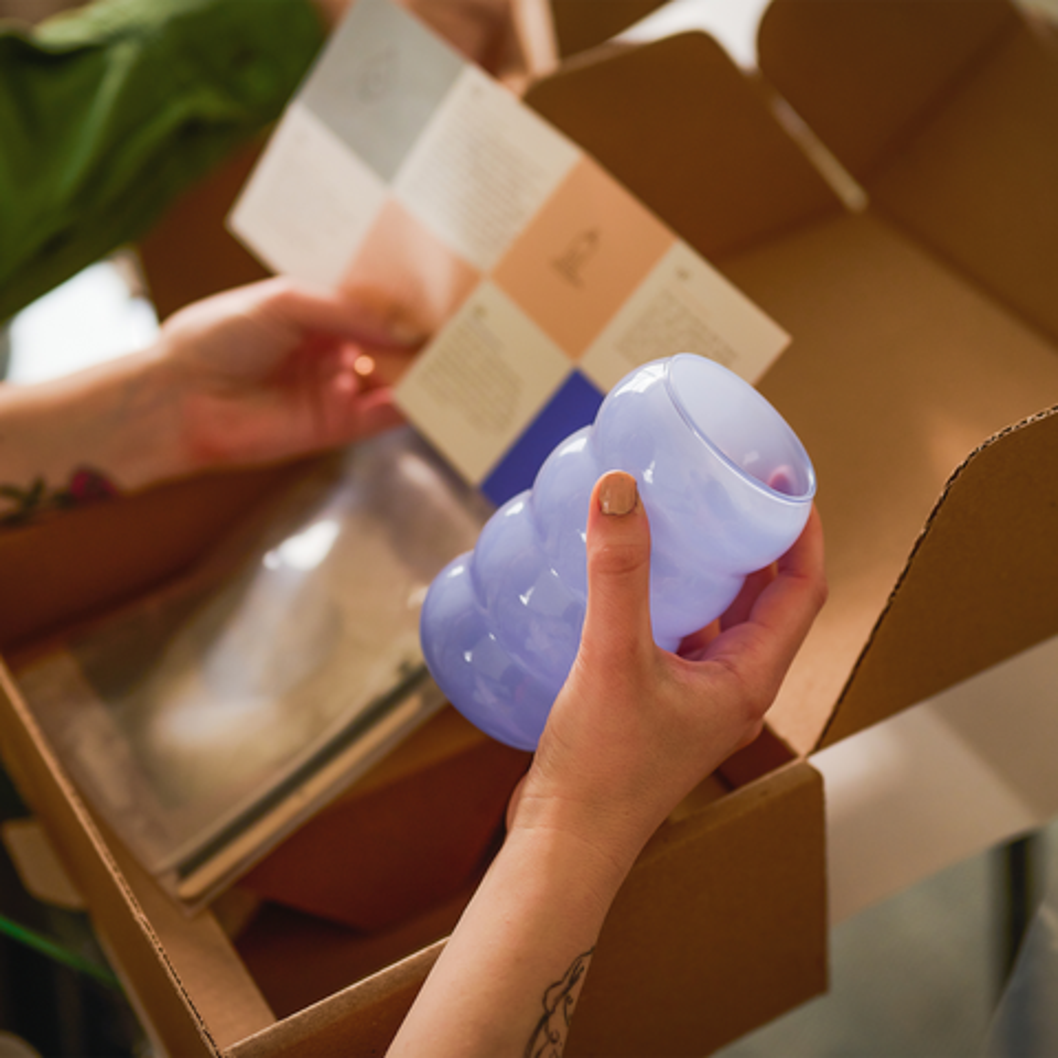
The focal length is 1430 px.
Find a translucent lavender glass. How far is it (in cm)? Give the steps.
Position in the image: (541, 538)
Edges: (439, 684), (774, 411)
Apparent size = √((774 − 439)² + (684 − 411)²) = 432 px
Real size ≈ 12.2 cm
Depth = focal length × real size / apparent size = 1430 × 12.2 / 432 = 40.4 cm
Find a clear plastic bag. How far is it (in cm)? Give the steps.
Position in the image: (261, 668)
Edges: (106, 823), (450, 474)
Apparent size = √((450 − 106)² + (823 − 474)²) = 490 px
Real size ≈ 18.5 cm
Depth = focal length × real size / apparent size = 1430 × 18.5 / 490 = 54.0 cm
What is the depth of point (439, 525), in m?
0.57
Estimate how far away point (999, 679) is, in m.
0.48
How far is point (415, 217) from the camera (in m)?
0.57
